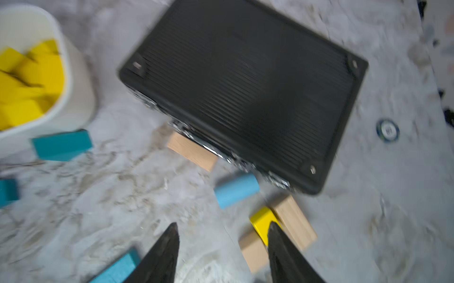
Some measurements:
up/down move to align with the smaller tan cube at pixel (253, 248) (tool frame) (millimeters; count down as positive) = 116
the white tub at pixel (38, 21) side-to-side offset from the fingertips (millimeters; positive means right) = -259
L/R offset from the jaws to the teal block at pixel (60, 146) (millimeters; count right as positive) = -223
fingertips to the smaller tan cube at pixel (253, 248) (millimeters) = 136
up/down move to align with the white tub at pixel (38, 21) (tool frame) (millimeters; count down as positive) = -128
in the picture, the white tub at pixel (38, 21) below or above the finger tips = above
